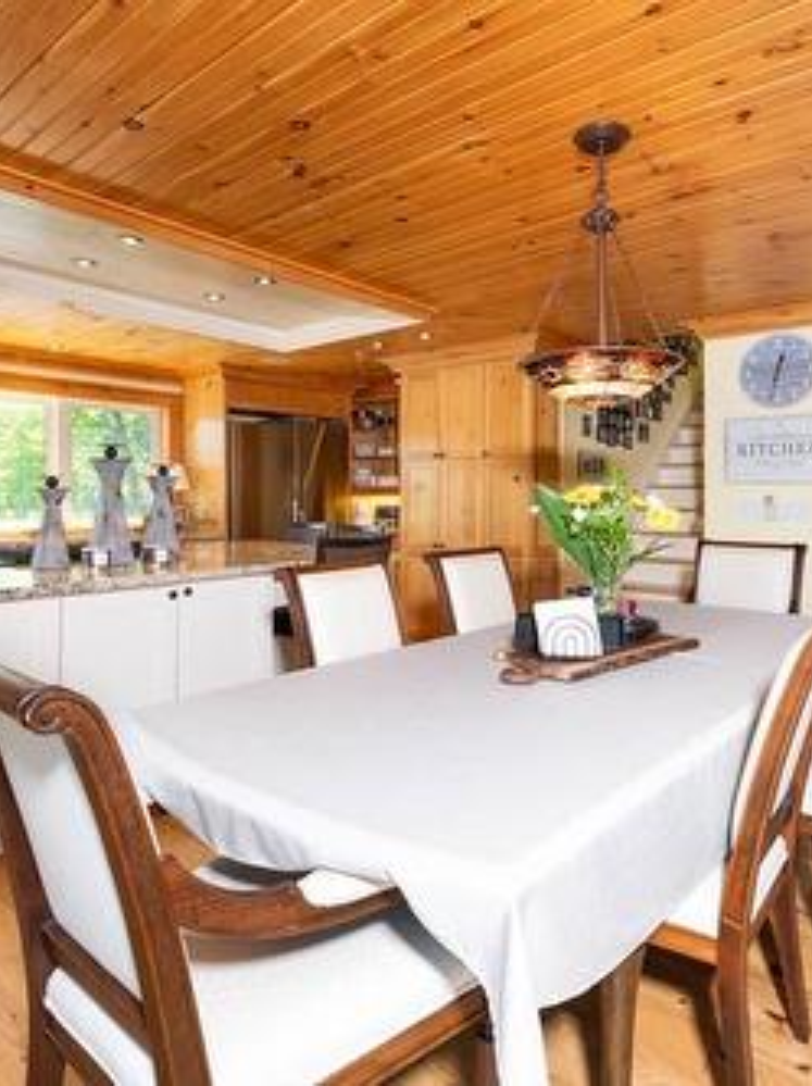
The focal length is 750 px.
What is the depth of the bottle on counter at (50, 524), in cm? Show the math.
Opposite edges: (50, 474), (49, 573)
True size ~ 37.3 cm
Size in the image = sqrt((50 - 49)**2 + (573 - 474)**2) = 99 px
Distance from the camera = focal length * true size / size in the image = 750 * 37.3 / 99 = 282.6 cm
